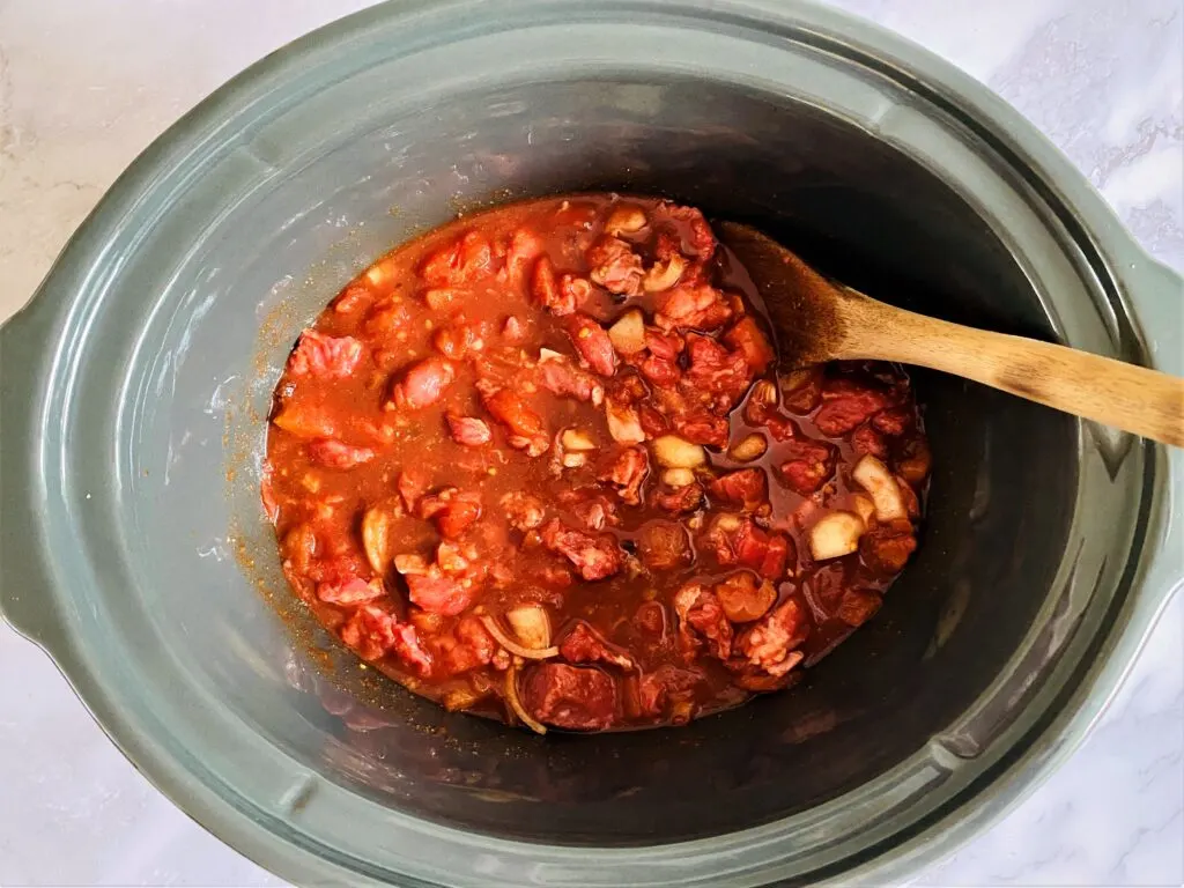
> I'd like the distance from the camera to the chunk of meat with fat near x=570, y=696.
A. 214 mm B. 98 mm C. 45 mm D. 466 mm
D
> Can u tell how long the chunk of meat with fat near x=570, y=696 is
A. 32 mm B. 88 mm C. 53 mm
A
